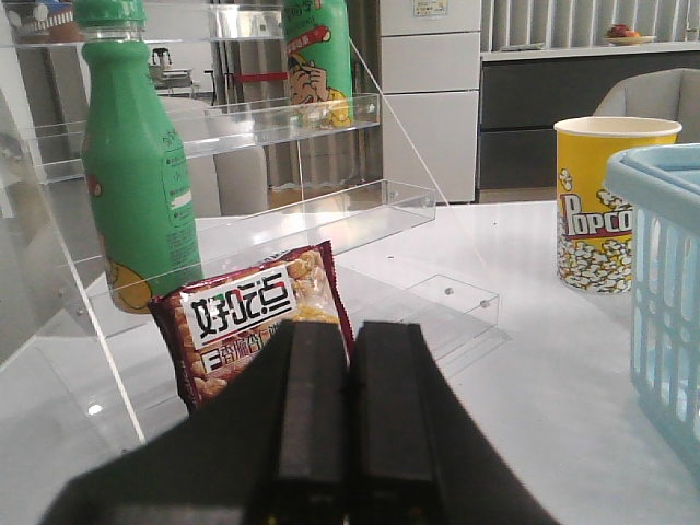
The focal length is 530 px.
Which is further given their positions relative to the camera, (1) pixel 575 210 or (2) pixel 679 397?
(1) pixel 575 210

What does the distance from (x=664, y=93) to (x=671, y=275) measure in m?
1.672

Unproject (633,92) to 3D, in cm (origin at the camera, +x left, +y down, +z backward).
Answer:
(-90.9, -46.9, -173.9)

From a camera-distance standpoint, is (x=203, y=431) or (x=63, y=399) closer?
(x=203, y=431)

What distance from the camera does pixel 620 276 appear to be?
0.577m

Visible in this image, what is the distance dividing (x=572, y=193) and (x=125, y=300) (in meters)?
0.446

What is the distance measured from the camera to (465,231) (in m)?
0.804

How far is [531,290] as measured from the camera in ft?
2.000

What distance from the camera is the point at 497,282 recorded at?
2.081 ft

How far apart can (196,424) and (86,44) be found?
33.0 centimetres

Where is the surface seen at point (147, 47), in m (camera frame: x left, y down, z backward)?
(0.132, -0.123, -0.349)

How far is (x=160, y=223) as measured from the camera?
36.3 cm

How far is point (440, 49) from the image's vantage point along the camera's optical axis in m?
3.260

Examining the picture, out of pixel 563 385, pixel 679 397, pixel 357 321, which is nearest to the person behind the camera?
pixel 679 397

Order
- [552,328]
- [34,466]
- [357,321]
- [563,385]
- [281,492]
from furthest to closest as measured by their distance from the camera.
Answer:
[357,321]
[552,328]
[563,385]
[34,466]
[281,492]

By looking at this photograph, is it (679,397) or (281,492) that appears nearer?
(281,492)

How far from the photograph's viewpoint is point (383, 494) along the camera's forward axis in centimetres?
6.9

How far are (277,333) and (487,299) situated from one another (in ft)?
1.685

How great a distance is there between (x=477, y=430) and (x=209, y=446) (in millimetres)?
39

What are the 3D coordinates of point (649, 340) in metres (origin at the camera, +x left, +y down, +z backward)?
(-0.210, 0.072, -0.382)

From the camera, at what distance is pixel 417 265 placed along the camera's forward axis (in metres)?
0.699

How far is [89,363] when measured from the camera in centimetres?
51.1

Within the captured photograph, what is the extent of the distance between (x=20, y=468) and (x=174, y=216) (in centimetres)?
21.3
